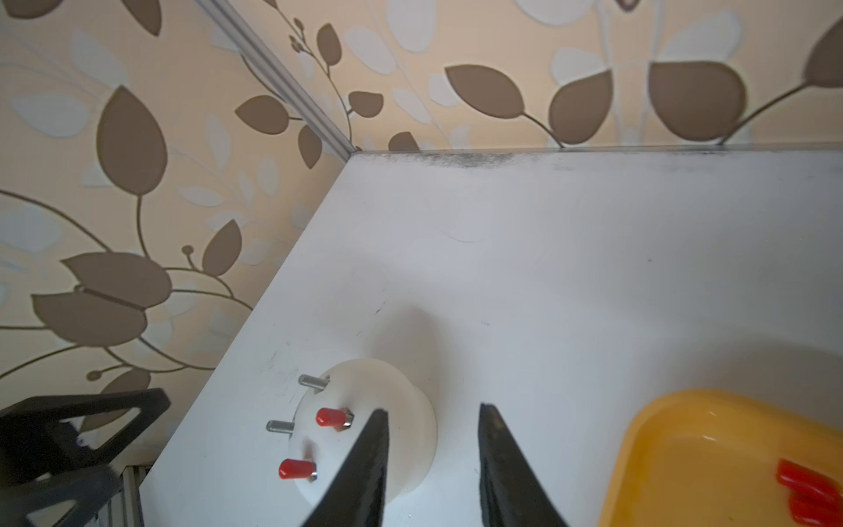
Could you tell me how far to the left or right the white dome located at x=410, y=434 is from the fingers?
left 17 mm
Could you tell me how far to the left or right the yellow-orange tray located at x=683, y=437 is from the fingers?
right 179 mm
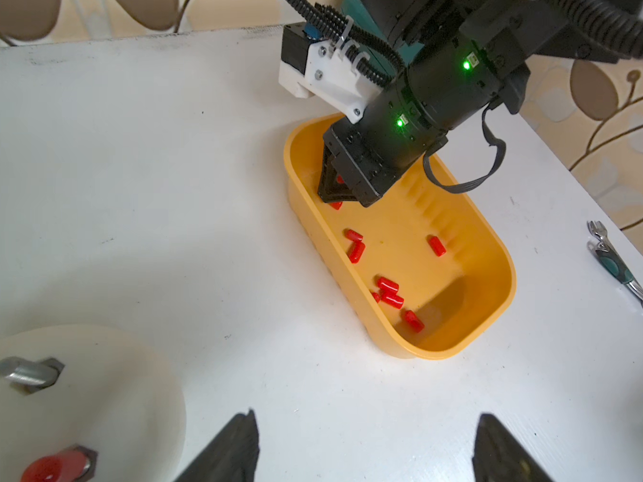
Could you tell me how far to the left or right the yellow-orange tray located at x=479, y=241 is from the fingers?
right 122 mm
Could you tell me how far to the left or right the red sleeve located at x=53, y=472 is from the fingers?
left 112 mm
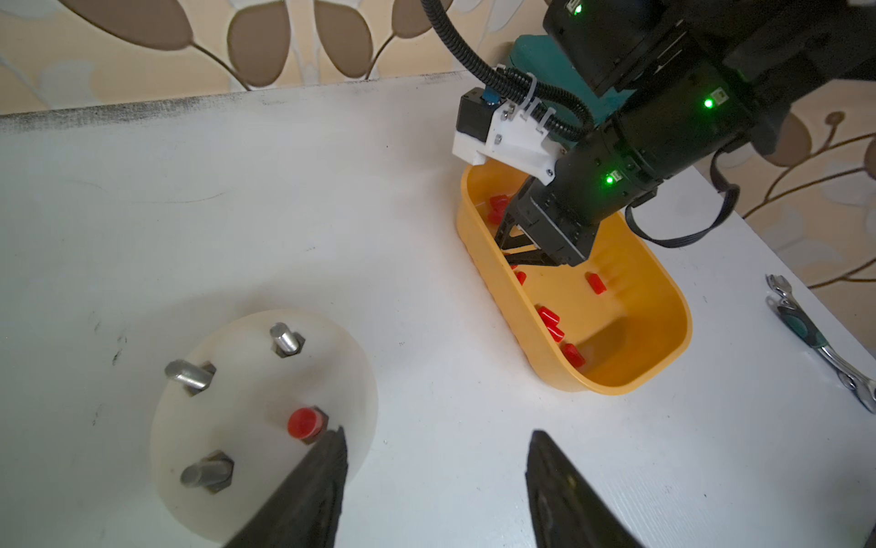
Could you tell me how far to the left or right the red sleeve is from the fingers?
left 55 mm
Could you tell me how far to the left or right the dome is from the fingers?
left 86 mm
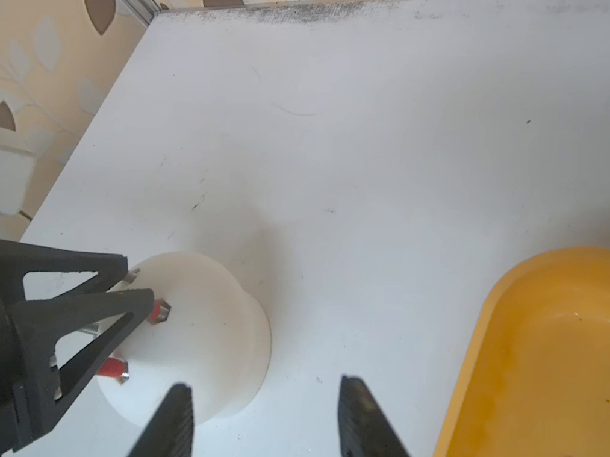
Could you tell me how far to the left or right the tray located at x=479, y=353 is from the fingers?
right 117 mm
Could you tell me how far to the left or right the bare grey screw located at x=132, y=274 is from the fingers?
left 92 mm
